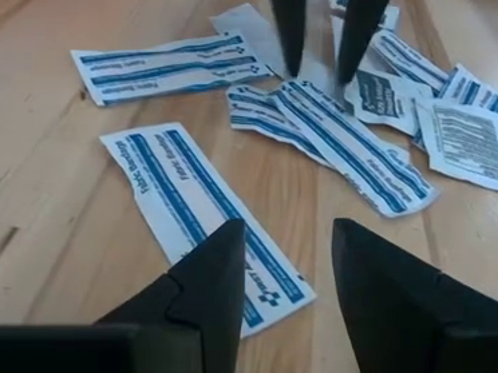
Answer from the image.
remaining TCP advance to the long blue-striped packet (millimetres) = 39
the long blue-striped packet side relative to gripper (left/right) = left
